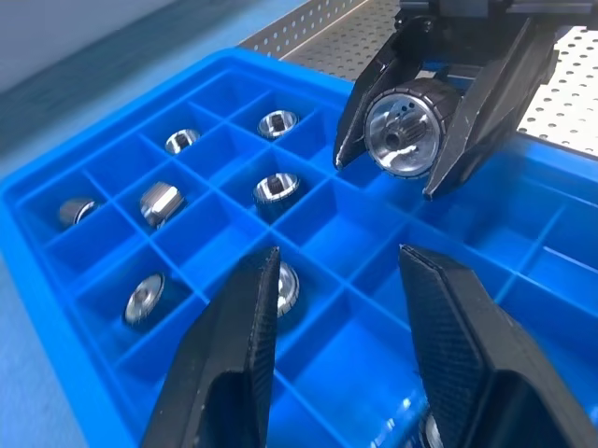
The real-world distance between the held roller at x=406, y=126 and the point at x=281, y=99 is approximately 17.6 centimeters.
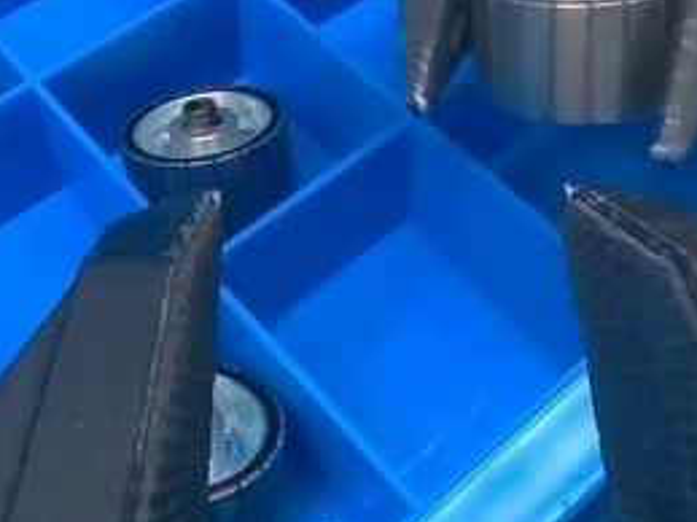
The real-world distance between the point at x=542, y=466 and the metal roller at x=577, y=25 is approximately 6.6 centimeters.
